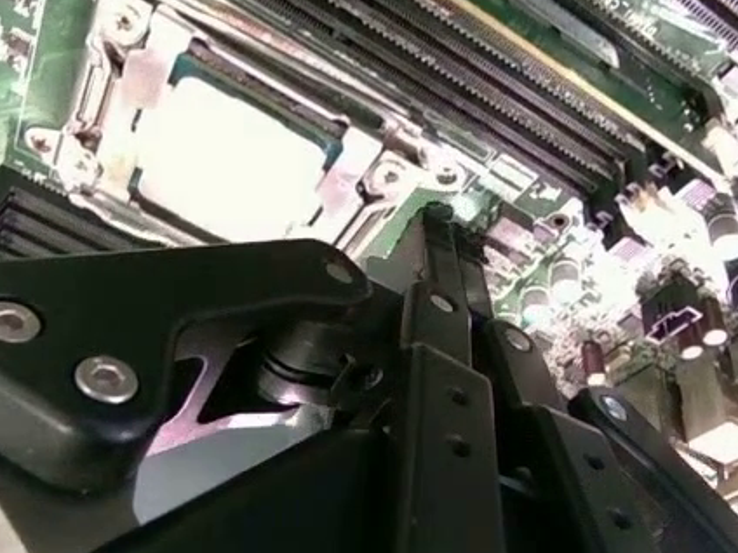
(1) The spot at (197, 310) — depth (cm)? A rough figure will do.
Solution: About 9 centimetres
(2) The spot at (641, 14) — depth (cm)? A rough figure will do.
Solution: About 14 centimetres
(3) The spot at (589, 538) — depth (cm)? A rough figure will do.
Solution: About 8 centimetres
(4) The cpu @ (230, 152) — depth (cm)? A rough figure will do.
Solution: About 17 centimetres
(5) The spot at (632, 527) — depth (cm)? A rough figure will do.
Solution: About 8 centimetres
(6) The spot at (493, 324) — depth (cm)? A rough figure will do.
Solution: About 13 centimetres
